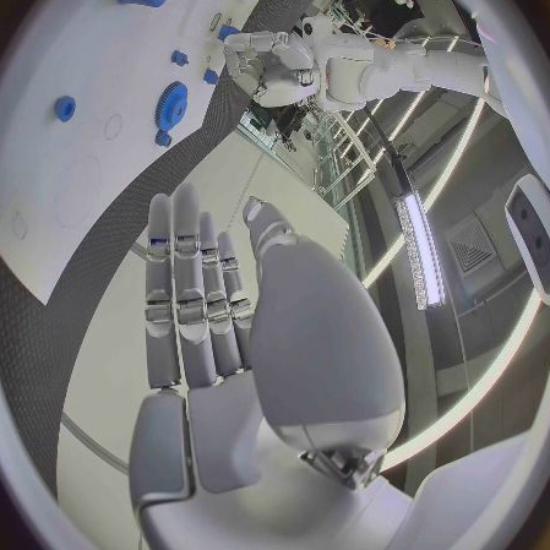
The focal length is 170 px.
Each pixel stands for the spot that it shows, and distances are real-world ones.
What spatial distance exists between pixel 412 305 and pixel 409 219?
1.902m

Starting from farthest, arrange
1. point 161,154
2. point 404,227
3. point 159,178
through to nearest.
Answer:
point 404,227, point 159,178, point 161,154

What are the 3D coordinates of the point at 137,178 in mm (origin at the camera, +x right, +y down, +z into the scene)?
(-227, -127, 201)

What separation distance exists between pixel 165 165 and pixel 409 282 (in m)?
2.670

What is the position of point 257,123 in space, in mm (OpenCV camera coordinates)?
(-187, -1349, 1549)

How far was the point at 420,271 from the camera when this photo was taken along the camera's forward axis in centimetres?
47.9

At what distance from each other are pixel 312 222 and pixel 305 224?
7.3 cm

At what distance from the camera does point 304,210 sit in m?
1.353

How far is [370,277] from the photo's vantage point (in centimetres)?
161.5

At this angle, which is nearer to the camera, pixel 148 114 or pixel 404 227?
pixel 148 114

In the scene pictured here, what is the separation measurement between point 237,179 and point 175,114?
1077 mm

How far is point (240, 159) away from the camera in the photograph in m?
1.149

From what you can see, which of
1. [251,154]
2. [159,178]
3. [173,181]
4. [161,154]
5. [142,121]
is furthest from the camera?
[251,154]

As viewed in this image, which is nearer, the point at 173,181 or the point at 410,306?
the point at 173,181

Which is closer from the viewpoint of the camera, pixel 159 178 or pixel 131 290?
pixel 159 178

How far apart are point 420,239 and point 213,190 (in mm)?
1229

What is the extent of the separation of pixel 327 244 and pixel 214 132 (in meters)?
1.240

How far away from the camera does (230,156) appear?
3.663 ft

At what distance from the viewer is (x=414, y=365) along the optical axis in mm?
1580

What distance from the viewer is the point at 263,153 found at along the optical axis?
1.169 m

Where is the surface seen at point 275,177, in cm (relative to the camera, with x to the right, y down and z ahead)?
(0.1, -62.5, 124.1)

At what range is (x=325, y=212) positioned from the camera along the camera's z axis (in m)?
1.409

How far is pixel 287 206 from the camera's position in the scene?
1.311 m
